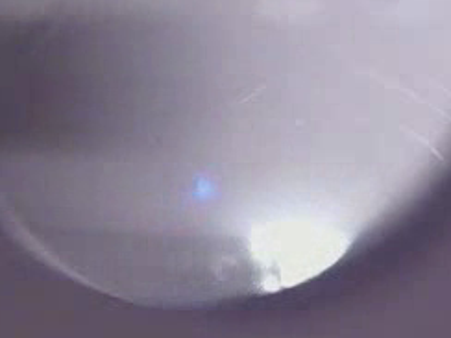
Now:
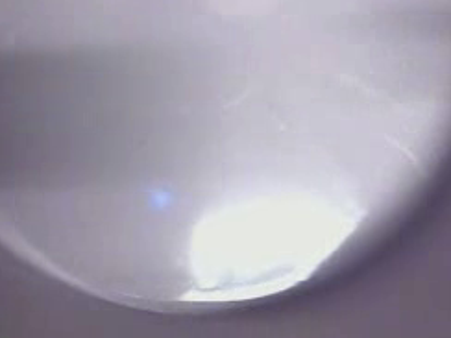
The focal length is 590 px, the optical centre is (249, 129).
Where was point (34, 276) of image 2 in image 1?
[28, 272]
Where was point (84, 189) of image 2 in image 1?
[89, 192]
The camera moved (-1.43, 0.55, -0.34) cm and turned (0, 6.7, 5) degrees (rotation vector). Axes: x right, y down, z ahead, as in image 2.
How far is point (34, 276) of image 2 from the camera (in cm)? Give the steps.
Same point in image 1: (28, 272)
Lens distortion: too large to triangulate
Depth: about 13.0 cm
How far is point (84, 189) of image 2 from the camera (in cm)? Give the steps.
Same point in image 1: (89, 192)
Lens distortion: too large to triangulate
Depth: about 14.4 cm
